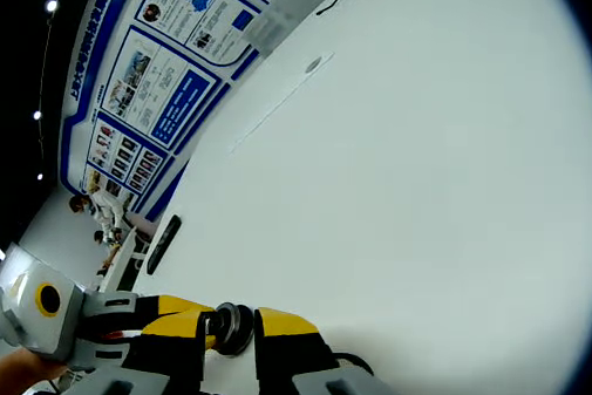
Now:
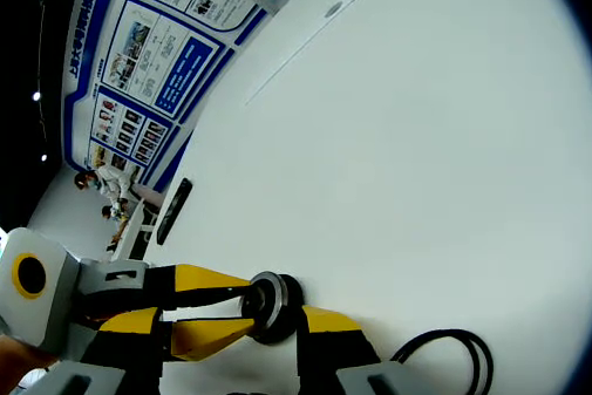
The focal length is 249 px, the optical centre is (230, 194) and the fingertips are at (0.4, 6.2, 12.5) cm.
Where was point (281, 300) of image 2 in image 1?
[234, 324]
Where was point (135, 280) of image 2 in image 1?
[128, 306]
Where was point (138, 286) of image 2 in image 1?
[131, 311]
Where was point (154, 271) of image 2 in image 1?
[142, 299]
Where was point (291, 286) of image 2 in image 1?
[244, 314]
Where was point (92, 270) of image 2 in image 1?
[93, 298]
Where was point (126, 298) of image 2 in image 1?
[121, 319]
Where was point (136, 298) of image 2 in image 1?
[129, 319]
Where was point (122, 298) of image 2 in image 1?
[118, 319]
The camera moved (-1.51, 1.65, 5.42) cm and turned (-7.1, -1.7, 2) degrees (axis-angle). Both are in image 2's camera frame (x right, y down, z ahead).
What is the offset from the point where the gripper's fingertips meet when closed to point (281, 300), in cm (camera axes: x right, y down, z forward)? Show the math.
Same point in image 1: (234, 324)
Lens distortion: too large to triangulate
Depth by eye ≈ 12.3 cm
Right of the camera ≈ 2.8 cm
Down from the camera ≈ 5.7 cm
Offset = (right, down, depth) - fingertips = (2.8, 5.7, 12.3) - (0.4, 6.2, 12.5) = (2.4, -0.5, -0.2) cm
Between the fingers? maybe
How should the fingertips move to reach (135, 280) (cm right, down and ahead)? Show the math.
Same point in image 1: (128, 306)
Lens distortion: too large to triangulate
Depth by eye ≈ 15.2 cm
Right of the camera ≈ -6.4 cm
Down from the camera ≈ 5.8 cm
Offset = (right, down, depth) - fingertips = (-6.4, 5.8, 15.2) - (0.4, 6.2, 12.5) = (-6.8, -0.4, 2.7) cm
Between the fingers? no
